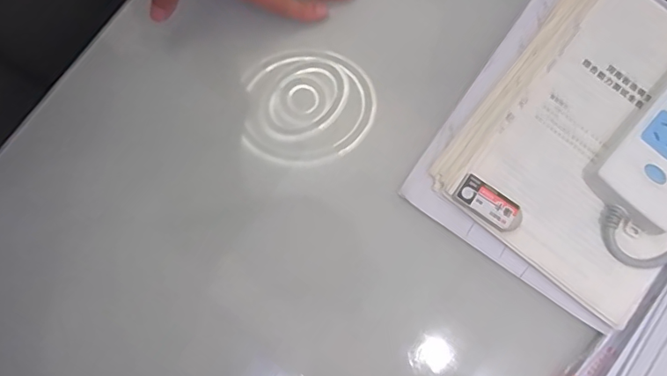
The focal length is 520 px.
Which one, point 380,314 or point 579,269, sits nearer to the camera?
point 579,269

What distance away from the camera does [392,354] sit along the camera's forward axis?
0.88 metres

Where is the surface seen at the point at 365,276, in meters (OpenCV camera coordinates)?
(0.062, 0.163, 0.955)

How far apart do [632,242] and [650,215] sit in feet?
0.11

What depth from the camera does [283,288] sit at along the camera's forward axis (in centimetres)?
96.4

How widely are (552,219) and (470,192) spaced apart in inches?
3.00

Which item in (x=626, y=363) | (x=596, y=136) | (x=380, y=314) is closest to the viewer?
(x=626, y=363)

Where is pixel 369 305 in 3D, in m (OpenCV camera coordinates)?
(0.066, 0.210, 0.926)

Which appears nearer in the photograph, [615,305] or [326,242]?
[615,305]

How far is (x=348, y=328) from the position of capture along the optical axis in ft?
2.99

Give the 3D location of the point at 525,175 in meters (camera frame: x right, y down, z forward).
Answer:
(0.167, -0.011, 0.432)

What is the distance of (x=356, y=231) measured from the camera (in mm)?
995

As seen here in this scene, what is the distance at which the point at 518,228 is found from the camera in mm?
426

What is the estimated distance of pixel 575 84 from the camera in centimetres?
44.2

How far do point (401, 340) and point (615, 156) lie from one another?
0.58 m

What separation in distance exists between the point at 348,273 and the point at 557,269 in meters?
0.58

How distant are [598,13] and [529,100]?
0.11m

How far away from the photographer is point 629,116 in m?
0.44

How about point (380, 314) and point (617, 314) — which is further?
point (380, 314)

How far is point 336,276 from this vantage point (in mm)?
966

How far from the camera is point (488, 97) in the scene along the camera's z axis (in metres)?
0.45

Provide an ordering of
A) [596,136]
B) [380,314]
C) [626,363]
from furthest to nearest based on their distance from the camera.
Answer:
[380,314] → [596,136] → [626,363]

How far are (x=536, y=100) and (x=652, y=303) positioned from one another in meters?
0.19
